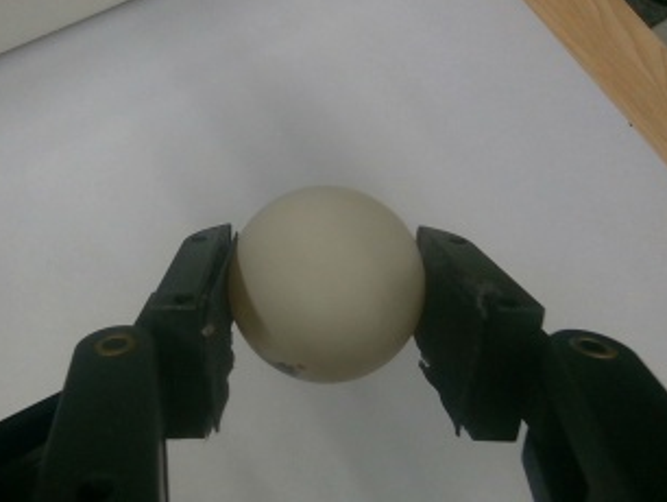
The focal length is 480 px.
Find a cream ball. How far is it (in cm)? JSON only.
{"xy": [323, 280], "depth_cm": 8.7}
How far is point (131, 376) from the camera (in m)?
0.064
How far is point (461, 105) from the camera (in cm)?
28.2
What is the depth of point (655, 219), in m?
0.281
